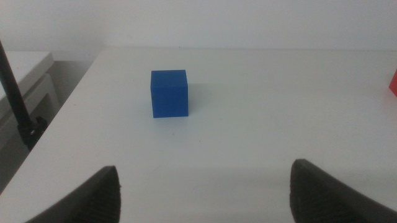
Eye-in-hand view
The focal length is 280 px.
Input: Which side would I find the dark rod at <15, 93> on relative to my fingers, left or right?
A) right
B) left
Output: B
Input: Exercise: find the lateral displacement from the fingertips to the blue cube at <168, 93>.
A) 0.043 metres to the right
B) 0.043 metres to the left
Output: B
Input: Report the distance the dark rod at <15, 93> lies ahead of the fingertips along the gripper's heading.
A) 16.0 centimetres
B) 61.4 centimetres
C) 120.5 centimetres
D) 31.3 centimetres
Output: D
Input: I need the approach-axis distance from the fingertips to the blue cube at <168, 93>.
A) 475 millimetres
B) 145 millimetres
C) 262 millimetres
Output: C
